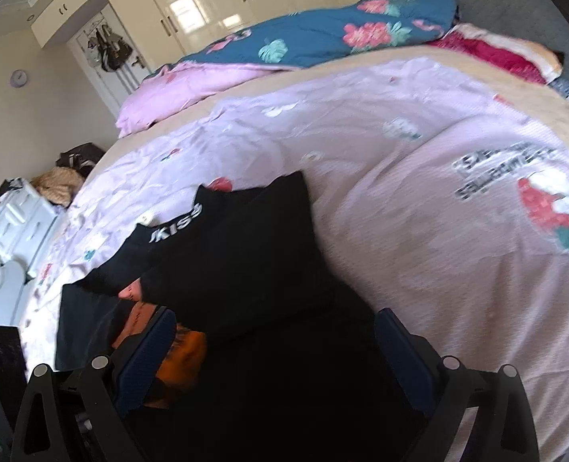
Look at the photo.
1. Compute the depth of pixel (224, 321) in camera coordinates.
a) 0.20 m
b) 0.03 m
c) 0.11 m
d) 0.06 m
a) 0.20 m
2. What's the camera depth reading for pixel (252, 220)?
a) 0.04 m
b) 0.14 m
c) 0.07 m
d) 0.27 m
d) 0.27 m
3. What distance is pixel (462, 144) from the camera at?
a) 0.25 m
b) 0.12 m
a) 0.25 m
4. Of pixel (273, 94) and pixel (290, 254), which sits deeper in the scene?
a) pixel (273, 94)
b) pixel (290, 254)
a) pixel (273, 94)
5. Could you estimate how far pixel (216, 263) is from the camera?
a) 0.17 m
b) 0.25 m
b) 0.25 m
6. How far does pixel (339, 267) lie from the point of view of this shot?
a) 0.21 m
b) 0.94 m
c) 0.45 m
a) 0.21 m
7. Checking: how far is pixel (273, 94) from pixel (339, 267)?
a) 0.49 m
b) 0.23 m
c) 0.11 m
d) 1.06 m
a) 0.49 m
